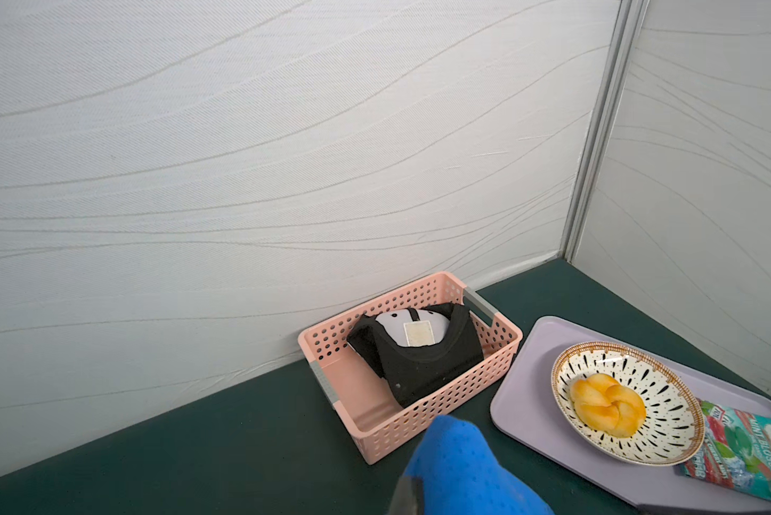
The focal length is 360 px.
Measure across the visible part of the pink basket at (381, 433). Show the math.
True size ≈ 21.8 cm
Edge pixels: (382, 295), (452, 410)
Size in the image = √((452 - 382)² + (410 - 295)²) = 135 px
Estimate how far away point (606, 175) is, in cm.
76.2
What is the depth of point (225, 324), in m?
0.530
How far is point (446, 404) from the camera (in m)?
0.519
